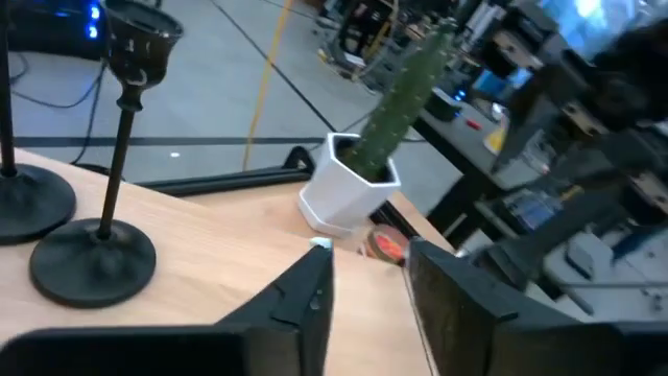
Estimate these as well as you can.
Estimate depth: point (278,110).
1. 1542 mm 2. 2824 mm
2.
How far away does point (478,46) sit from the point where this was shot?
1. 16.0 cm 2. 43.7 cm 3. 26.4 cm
3.
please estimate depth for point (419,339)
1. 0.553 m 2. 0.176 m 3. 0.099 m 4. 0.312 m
4.
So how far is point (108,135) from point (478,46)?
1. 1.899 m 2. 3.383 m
1.
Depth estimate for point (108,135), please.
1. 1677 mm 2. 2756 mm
1.
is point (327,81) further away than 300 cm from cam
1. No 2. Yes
2.
